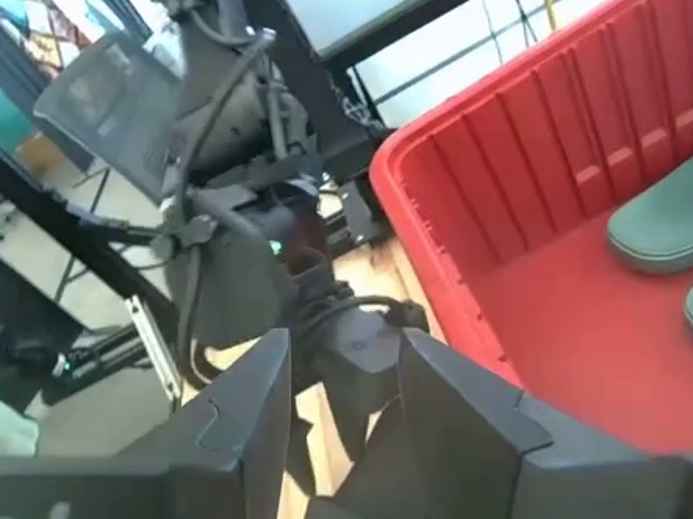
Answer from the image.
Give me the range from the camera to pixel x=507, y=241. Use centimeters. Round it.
About 55cm
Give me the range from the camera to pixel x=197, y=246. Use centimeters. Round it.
About 24cm
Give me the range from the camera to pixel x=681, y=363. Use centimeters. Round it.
About 42cm
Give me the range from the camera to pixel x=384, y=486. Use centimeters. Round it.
About 44cm
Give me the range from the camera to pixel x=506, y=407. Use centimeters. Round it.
About 7cm
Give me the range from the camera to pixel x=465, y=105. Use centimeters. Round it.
About 46cm
